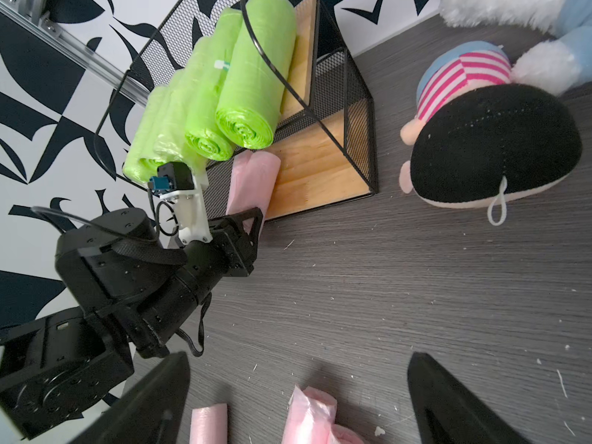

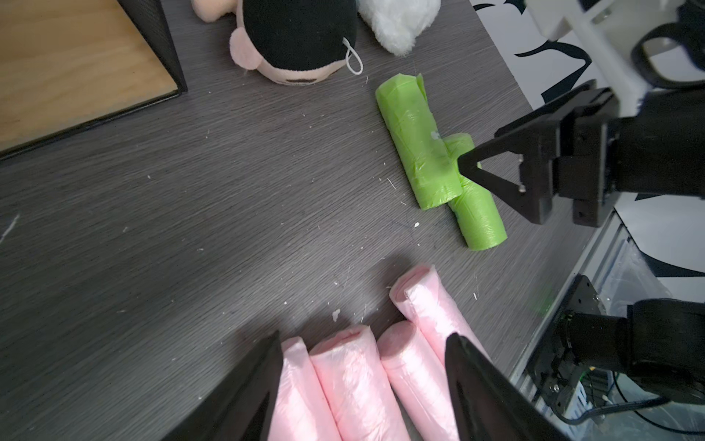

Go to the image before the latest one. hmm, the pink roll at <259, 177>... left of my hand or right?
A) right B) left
B
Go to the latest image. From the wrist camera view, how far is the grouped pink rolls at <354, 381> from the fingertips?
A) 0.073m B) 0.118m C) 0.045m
B
